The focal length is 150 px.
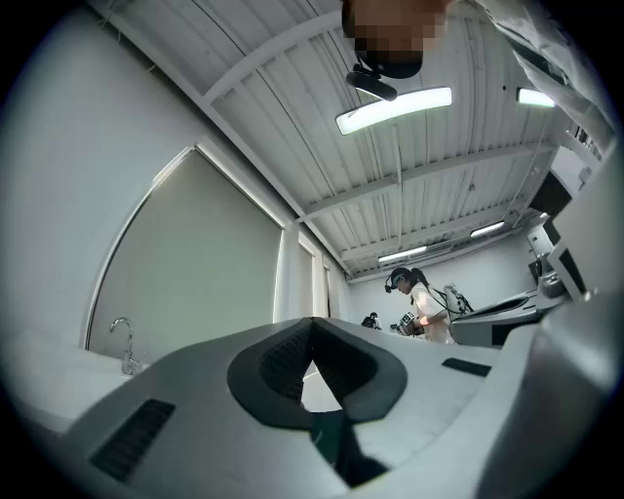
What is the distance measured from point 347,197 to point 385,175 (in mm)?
614

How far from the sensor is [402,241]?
2826mm

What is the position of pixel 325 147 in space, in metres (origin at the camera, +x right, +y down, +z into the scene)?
(0.168, -1.162, 1.484)

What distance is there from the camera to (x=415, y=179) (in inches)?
62.31

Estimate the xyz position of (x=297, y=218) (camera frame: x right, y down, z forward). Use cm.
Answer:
(-19.0, -46.2, 219.6)

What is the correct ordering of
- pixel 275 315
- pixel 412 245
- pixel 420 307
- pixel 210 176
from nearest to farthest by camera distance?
pixel 420 307 < pixel 210 176 < pixel 275 315 < pixel 412 245

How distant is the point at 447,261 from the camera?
121.10 inches

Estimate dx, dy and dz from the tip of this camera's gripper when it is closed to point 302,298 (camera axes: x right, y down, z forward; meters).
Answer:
(-0.125, 0.700, 2.064)

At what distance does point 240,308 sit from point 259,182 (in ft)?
4.572

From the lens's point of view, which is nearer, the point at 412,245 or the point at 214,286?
the point at 214,286

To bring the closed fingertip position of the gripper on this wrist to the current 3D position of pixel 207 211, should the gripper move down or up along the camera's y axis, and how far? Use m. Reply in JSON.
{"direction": "up", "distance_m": 0.381}

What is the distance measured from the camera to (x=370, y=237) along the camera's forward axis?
2974mm

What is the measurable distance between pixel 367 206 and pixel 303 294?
5.693ft

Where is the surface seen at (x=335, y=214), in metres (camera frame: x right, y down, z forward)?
(0.425, -0.575, 2.403)

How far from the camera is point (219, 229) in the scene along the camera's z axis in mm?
1210

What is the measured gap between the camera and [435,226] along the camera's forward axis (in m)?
2.566

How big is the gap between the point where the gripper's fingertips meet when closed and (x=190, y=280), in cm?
117.7

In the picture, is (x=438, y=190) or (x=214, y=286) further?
(x=438, y=190)

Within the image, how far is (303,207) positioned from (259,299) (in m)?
1.438

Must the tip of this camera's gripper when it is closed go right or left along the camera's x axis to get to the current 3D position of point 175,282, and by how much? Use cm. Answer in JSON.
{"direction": "left", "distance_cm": 92.0}

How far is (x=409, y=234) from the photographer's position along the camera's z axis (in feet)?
9.169

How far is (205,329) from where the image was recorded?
86.6cm

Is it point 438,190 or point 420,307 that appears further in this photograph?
point 438,190

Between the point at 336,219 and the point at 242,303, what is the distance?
6.389ft

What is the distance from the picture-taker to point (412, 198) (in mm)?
2052

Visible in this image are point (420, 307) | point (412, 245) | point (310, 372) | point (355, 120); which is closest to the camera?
point (420, 307)

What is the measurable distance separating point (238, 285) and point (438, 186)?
3050 mm
